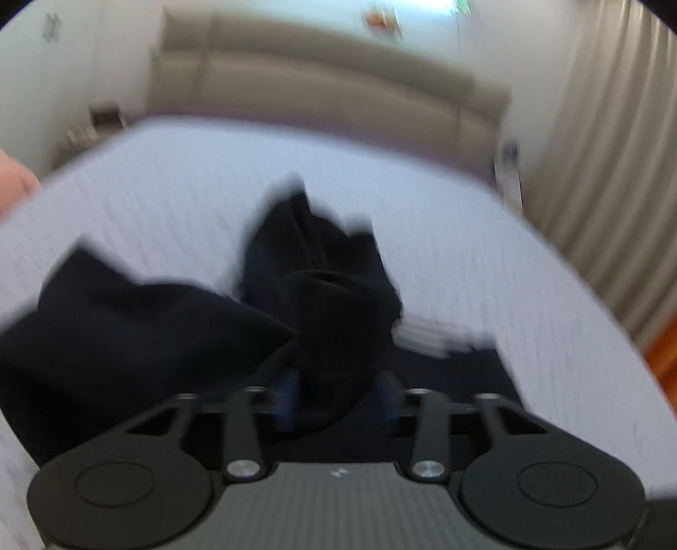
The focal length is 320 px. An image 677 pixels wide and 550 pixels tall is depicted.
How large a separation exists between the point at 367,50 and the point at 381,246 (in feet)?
4.159

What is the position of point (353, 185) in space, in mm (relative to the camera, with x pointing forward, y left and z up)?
(798, -36, 299)

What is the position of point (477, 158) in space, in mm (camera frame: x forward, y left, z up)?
(1520, -772, 780)

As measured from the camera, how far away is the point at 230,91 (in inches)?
46.30

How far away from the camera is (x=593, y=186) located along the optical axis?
1.267m

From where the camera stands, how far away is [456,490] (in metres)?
0.053

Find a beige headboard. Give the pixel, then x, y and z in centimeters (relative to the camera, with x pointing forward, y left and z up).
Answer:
(321, 92), at (123.7, 8.3, 95.4)

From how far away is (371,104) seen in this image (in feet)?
4.246

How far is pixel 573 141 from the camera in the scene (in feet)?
4.473

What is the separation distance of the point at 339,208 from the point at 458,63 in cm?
139.0

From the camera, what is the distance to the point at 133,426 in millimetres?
70

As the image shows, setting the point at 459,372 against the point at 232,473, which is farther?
the point at 459,372

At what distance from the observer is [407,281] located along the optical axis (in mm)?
489

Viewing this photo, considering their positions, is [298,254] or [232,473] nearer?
[232,473]

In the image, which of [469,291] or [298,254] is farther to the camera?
[469,291]

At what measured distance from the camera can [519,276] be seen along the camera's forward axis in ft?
2.089

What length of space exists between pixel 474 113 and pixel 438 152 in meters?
0.354

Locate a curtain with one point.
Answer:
(614, 190)

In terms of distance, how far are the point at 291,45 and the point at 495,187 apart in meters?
1.368
